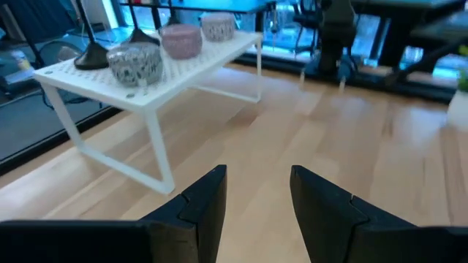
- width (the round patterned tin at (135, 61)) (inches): 2
